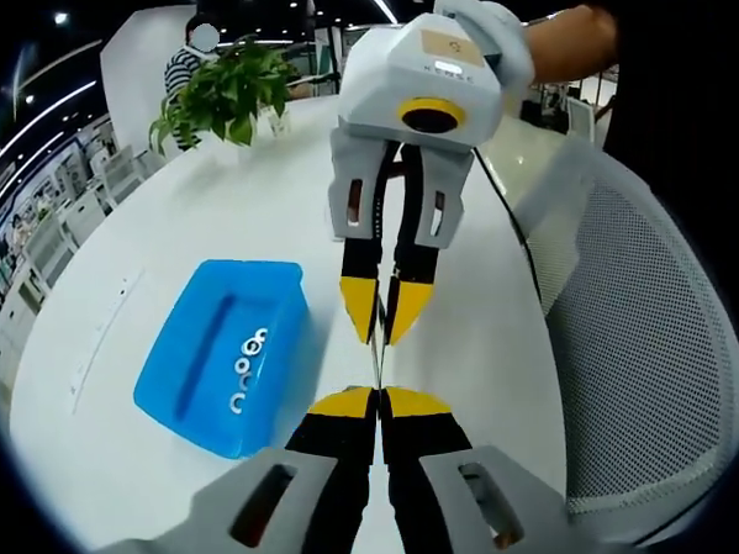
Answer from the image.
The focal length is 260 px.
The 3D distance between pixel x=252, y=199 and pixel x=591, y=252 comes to 0.517 m.
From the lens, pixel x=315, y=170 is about 0.482 m away.
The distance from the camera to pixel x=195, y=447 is 0.153 m.
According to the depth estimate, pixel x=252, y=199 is 0.428 m from the camera.
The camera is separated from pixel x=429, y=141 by 0.125 m.
